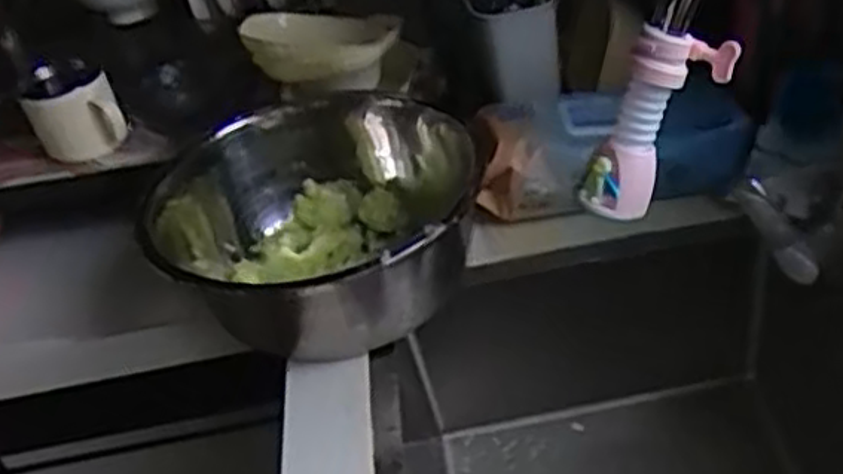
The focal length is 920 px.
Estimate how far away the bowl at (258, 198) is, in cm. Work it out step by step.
Endpoints: (136, 225), (472, 225)
True size ≈ 30.2 cm
Size in the image = 472 - 136 = 336 px
Depth = focal length × true size / size in the image = 920 × 30.2 / 336 = 82.7 cm
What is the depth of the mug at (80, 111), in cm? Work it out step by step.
Endpoints: (47, 63), (93, 162)
True size ≈ 11.2 cm
Size in the image = √((93 - 47)² + (162 - 63)²) = 109 px
Depth = focal length × true size / size in the image = 920 × 11.2 / 109 = 94.5 cm
